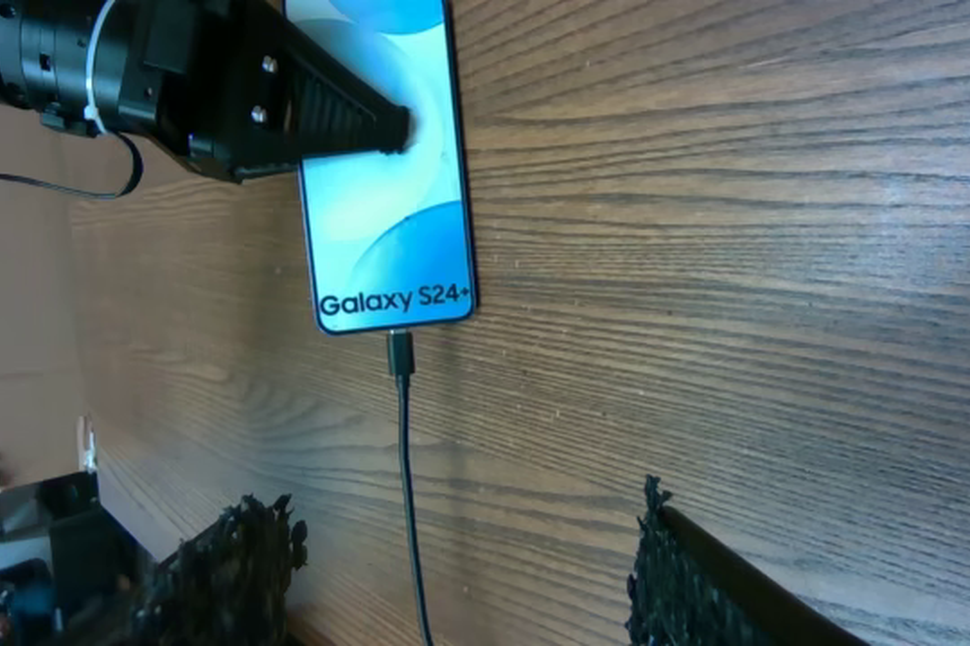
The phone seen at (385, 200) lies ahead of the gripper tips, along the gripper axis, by 8.0 inches.
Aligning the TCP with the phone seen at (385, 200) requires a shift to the left.
